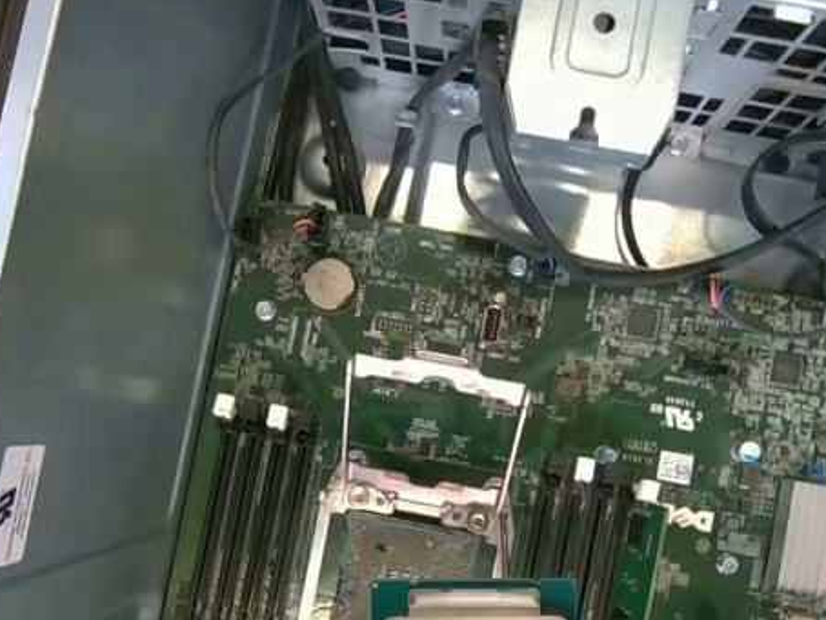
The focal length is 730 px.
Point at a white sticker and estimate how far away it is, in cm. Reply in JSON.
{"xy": [8, 526], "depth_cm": 17.3}
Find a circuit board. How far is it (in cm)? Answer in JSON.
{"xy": [719, 415], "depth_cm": 27.9}
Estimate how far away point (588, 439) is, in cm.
28.0
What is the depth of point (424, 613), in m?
0.157
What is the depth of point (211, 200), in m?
0.253
